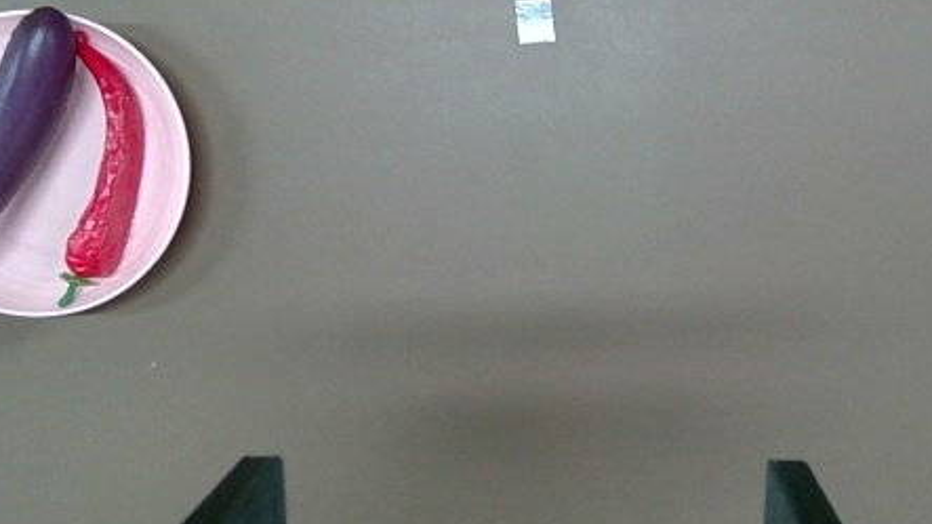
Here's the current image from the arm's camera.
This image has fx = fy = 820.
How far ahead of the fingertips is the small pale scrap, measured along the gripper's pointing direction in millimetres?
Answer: 397 mm
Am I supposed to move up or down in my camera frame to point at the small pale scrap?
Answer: Up
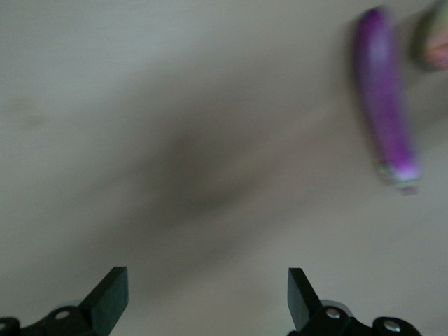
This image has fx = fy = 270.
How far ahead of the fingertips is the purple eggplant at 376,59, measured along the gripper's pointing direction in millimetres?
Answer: 128 mm
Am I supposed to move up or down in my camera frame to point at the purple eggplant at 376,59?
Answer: Up
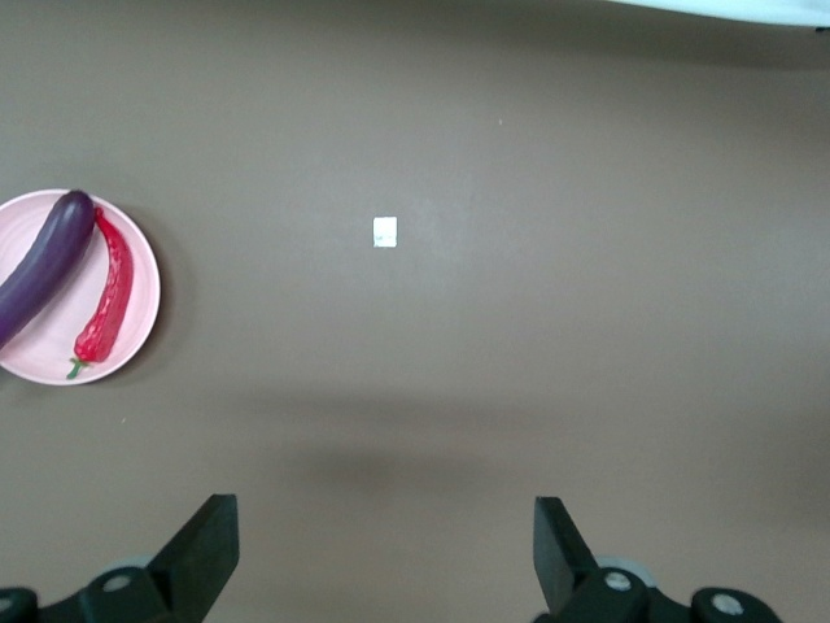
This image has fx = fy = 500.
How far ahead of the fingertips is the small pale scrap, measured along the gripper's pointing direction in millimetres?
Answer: 389 mm
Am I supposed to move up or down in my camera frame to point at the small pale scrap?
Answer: Up
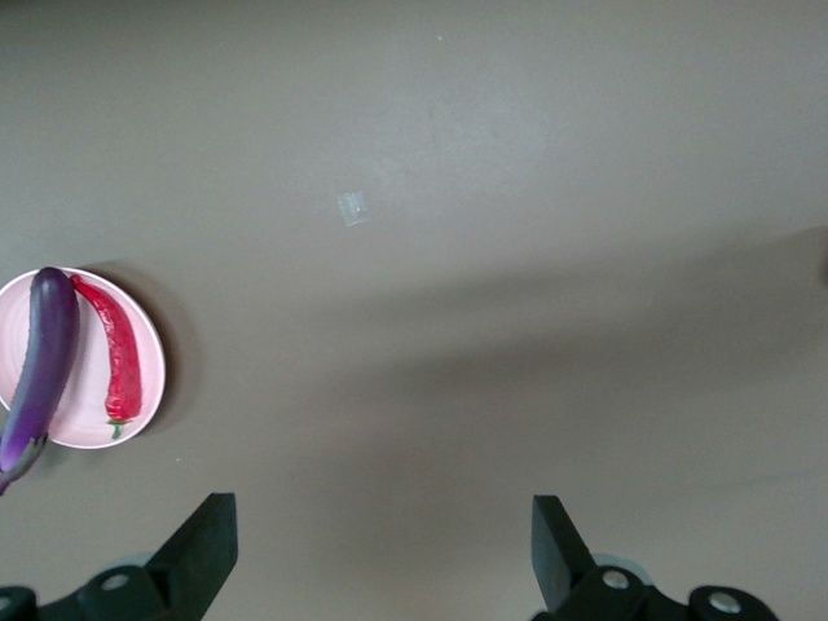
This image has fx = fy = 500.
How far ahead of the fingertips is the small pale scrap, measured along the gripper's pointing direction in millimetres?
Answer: 337 mm
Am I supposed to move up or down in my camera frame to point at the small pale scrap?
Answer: Up
